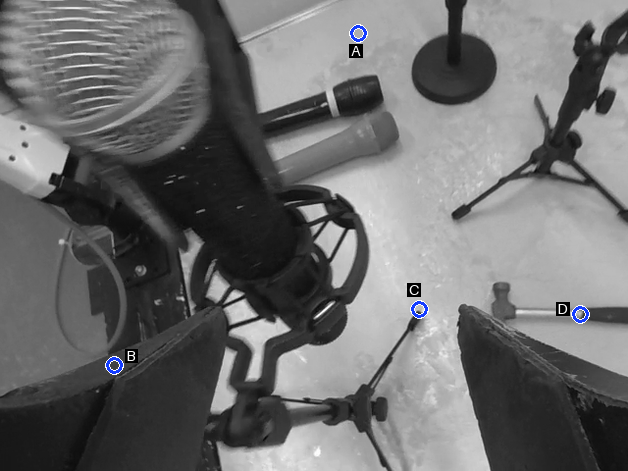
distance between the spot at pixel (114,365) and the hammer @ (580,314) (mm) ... 448
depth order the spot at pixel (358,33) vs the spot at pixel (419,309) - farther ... spot at pixel (358,33)
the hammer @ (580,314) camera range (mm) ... 409
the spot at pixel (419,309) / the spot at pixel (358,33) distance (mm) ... 416
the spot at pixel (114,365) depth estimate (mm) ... 92
